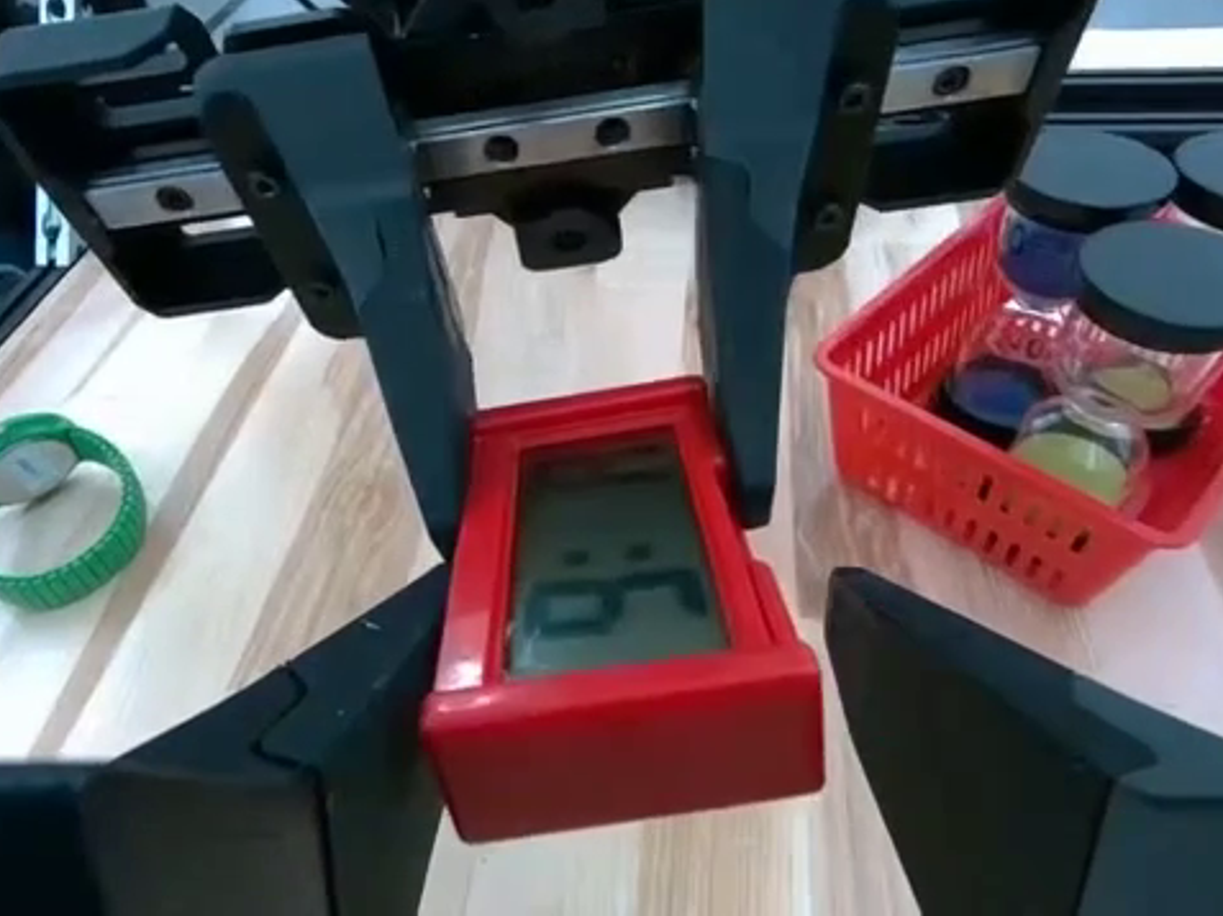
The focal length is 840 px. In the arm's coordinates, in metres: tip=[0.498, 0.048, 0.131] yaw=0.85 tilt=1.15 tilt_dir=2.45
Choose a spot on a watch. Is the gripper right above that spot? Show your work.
Watch: at (16, 463)
Spot straight below the gripper: (652, 601)
Gap right in the image ≈ -0.223 m
Gap up in the image ≈ 0.149 m
Image right, in the arm's axes = (cos(yaw), sin(yaw)) = (cos(0.85), sin(0.85)) = (0.660, 0.751)
Image up, in the arm's axes = (-sin(yaw), cos(yaw)) = (-0.751, 0.660)
Move = gap right × image right + gap up × image up = -0.223 × (0.660, 0.751) + 0.149 × (-0.751, 0.660) = (-0.259, -0.069) m
New position = tip + move = (0.498, 0.048) + (-0.259, -0.069) = (0.239, -0.021) m
Length of the move = √((-0.259)² + (-0.069)²) = 0.268 m
Lined up (within 0.02 m)? 0.268 ≥ 0.02, so no
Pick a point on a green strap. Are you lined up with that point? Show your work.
Green strap: at (44, 591)
Spot straight below the gripper: (652, 601)
Gap right in the image ≈ -0.198 m
Gap up in the image ≈ 0.101 m
Image right, in the arm's axes = (cos(yaw), sin(yaw)) = (cos(0.85), sin(0.85)) = (0.660, 0.751)
Image up, in the arm's axes = (-sin(yaw), cos(yaw)) = (-0.751, 0.660)
Move = gap right × image right + gap up × image up = -0.198 × (0.660, 0.751) + 0.101 × (-0.751, 0.660) = (-0.207, -0.082) m
New position = tip + move = (0.498, 0.048) + (-0.207, -0.082) = (0.291, -0.034) m
Length of the move = √((-0.207)² + (-0.082)²) = 0.223 m
Lined up (within 0.02 m)? 0.223 ≥ 0.02, so no
